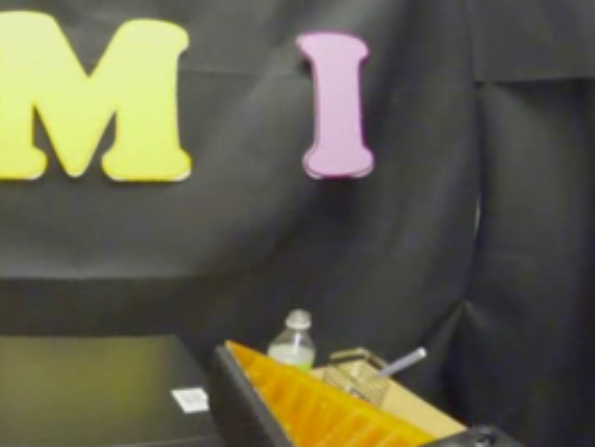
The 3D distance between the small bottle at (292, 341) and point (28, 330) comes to 15 inches.
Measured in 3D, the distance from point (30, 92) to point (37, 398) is 21 inches.
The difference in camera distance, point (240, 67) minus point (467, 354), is -12 inches.
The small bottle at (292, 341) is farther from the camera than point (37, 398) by 10 inches.
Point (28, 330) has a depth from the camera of 26 inches.
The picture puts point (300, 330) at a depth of 23 inches.
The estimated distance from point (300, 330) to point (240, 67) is 20 inches.
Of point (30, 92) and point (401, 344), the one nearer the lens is point (30, 92).
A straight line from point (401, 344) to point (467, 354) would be 8 inches long.
